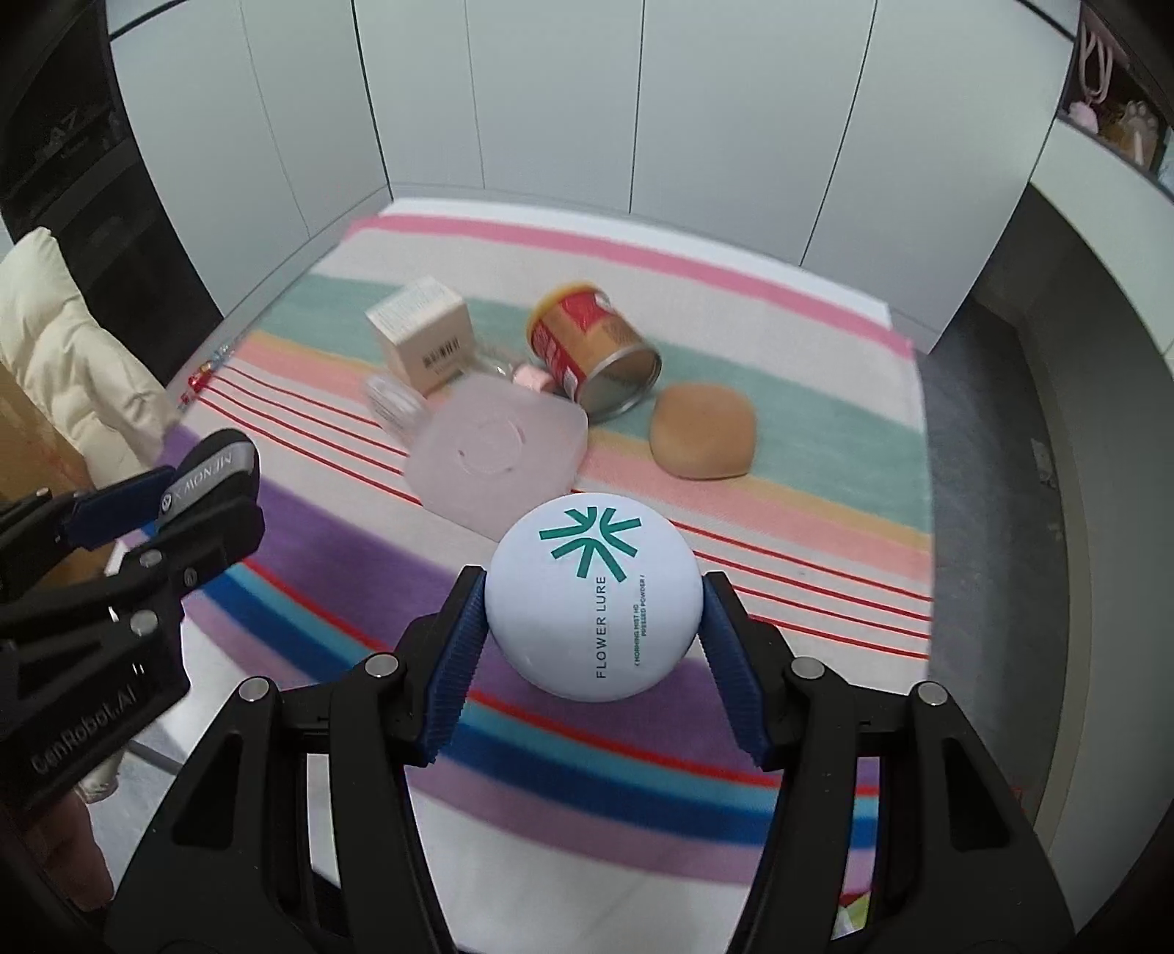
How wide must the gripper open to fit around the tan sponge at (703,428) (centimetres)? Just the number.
6.1
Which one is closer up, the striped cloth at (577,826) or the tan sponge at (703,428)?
striped cloth
